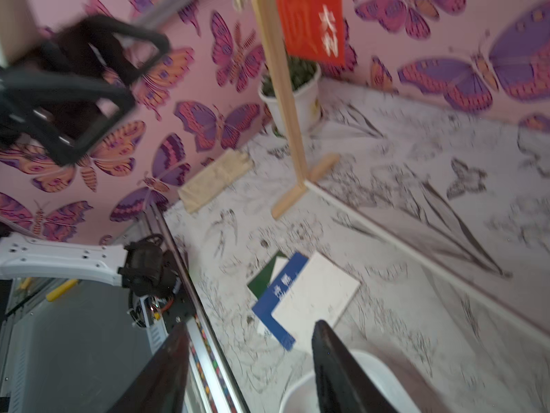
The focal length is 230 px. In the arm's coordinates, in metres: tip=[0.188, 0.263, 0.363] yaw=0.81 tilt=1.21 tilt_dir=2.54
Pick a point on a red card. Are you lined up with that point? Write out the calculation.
Red card: pixel (311, 19)
Where the gripper would land if lowered straight down: (344, 395)
Gap right in the image ≈ 0.074 m (as if seen from straight overhead; perspective puts the point's pixel left of the landing spot)
Gap up in the image ≈ 0.290 m
Image right, in the arm's axes = (cos(yaw), sin(yaw)) = (cos(0.81), sin(0.81)) = (0.689, 0.724)
Image up, in the arm's axes = (-sin(yaw), cos(yaw)) = (-0.724, 0.689)
Move = gap right × image right + gap up × image up = 0.074 × (0.689, 0.724) + 0.290 × (-0.724, 0.689) = (-0.159, 0.253) m
New position = tip + move = (0.188, 0.263) + (-0.159, 0.253) = (0.029, 0.516) m
Distance to move = √((-0.159)² + 0.253²) = 0.299 m
Lined up (within 0.02 m)? 0.299 ≥ 0.02, so no
